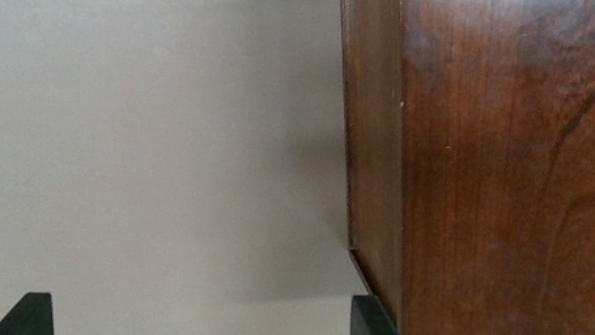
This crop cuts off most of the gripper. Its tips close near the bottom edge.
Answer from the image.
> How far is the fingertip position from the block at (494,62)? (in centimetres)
That's about 33.2 centimeters.
